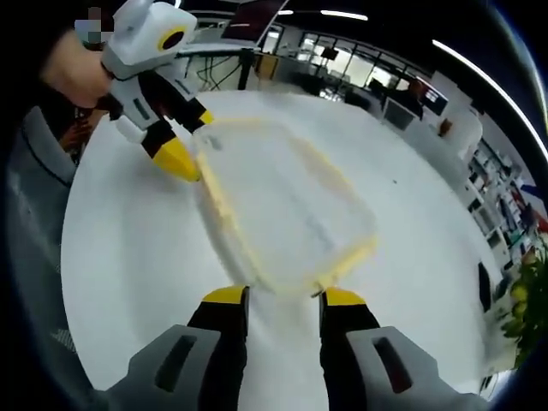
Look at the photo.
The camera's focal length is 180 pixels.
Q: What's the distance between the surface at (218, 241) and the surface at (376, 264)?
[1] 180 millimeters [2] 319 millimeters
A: 1
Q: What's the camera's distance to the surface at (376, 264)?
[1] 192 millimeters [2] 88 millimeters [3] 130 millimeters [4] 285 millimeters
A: 1
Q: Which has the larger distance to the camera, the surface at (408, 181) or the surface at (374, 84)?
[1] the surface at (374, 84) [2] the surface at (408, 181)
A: 1
